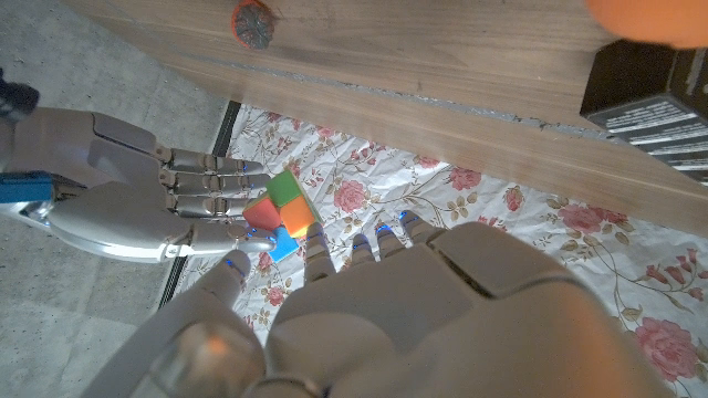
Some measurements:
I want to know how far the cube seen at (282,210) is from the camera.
About 19.9 centimetres
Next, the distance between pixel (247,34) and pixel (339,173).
About 41.2 centimetres
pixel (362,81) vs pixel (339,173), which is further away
Pixel (339,173)
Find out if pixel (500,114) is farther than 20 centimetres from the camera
Yes
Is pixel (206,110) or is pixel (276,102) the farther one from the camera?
Pixel (206,110)
